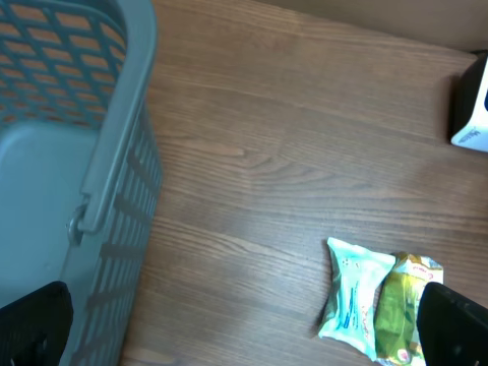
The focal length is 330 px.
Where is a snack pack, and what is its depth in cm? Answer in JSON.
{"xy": [363, 265], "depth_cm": 41.5}
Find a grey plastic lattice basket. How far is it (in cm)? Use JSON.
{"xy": [38, 166], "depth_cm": 45.5}
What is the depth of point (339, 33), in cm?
52.9
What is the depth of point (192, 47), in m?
0.517
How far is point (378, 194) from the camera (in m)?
0.464
